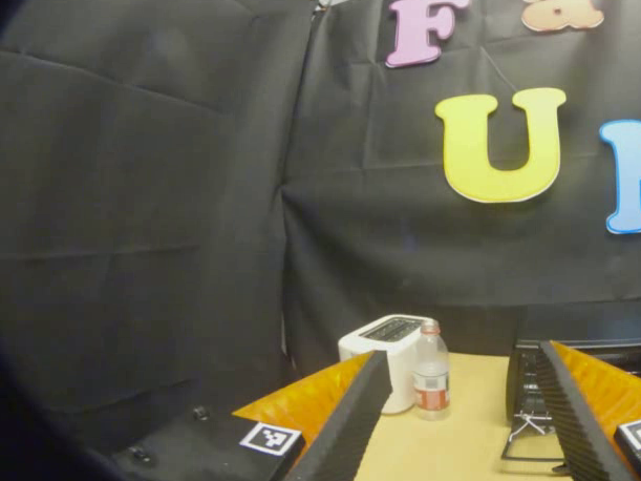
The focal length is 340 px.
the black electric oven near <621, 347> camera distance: 0.306 m.
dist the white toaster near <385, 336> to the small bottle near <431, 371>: 0.123 m.
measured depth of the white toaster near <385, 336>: 0.617 m.
